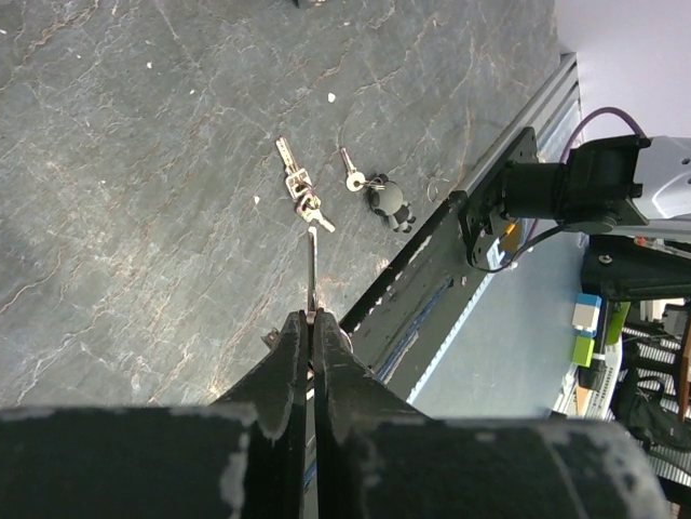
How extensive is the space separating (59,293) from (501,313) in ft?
1.696

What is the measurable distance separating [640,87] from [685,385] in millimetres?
2924

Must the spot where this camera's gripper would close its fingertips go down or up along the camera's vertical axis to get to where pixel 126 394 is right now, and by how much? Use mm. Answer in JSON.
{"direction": "down", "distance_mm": 52}

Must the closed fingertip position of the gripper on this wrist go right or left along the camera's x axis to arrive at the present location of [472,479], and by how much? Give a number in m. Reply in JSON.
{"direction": "right", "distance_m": 0.019}

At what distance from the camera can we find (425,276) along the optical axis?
1.485 feet

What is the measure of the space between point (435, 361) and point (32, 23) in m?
0.423

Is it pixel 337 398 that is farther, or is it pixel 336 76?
pixel 336 76

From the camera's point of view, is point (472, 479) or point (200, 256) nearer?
point (472, 479)

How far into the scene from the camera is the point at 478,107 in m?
0.499

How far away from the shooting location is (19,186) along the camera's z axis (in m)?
0.192

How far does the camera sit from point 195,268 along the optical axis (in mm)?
263

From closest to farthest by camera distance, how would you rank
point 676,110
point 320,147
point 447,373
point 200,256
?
point 200,256, point 320,147, point 447,373, point 676,110

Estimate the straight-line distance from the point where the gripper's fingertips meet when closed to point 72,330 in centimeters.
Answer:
13.8

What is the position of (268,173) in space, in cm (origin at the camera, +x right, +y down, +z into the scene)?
(-4.9, -5.5, 29.5)

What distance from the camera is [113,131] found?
22.0 cm

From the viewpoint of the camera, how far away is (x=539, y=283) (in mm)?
699

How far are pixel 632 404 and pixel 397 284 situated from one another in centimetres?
384.5

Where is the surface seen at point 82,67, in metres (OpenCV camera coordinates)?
(-0.120, -0.088, 0.206)

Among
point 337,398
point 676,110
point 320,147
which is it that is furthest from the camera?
point 676,110

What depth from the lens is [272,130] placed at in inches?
11.58

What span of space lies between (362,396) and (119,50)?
0.215 meters

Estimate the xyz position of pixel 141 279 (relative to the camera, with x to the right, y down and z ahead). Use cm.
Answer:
(-10.7, 1.0, 23.9)

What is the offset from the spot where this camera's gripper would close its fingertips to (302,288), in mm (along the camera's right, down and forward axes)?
(-20, 1, 182)

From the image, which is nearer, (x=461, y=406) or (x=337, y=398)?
(x=337, y=398)

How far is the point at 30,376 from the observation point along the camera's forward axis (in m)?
0.203

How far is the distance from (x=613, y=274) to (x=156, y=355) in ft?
2.694

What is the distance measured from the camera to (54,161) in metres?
0.201
